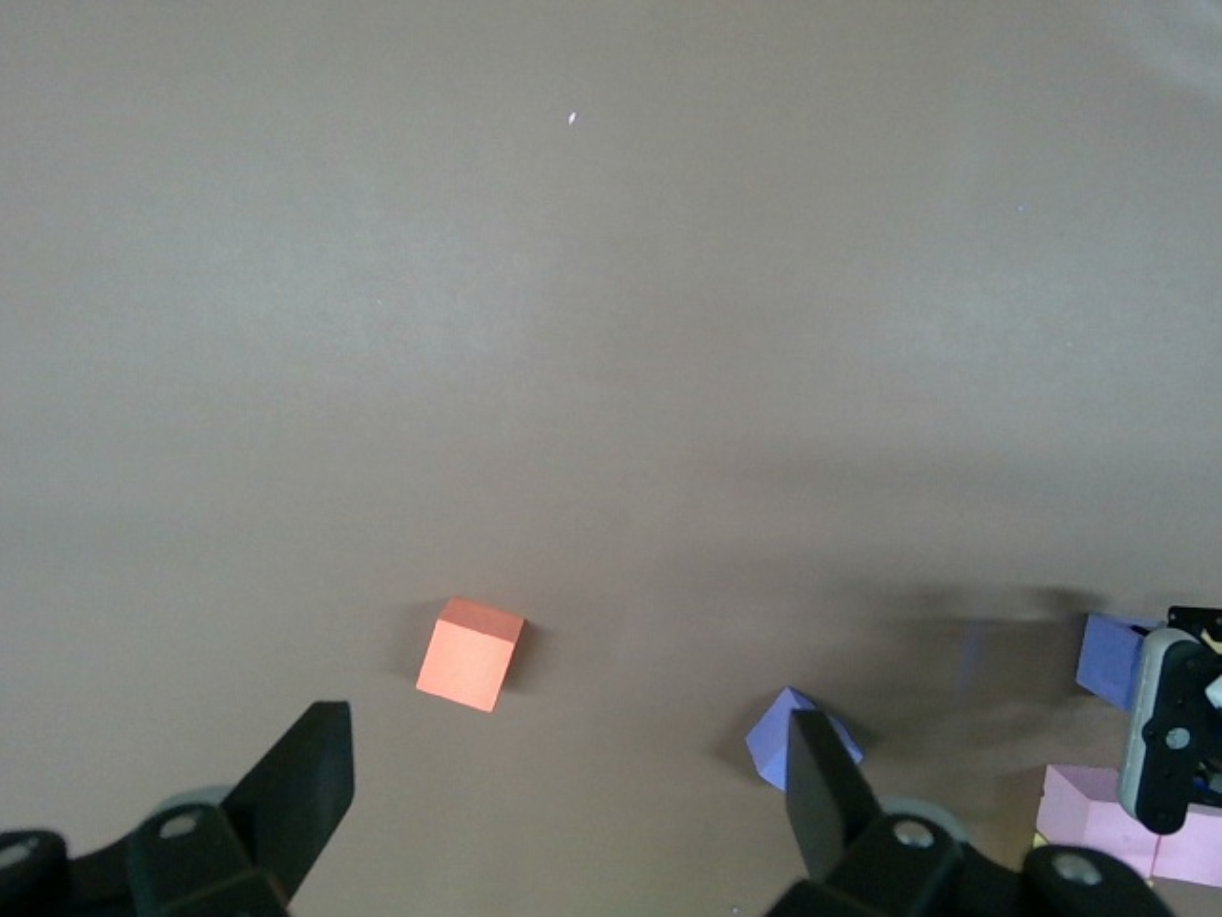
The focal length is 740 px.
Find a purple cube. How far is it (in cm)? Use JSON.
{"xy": [1110, 663], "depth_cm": 58.7}
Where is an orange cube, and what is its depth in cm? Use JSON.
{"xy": [478, 635], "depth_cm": 56.4}
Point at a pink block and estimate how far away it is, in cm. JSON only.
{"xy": [1079, 807], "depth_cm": 59.9}
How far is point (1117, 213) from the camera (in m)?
0.579
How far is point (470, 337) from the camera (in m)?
0.587
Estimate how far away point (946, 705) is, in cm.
63.4
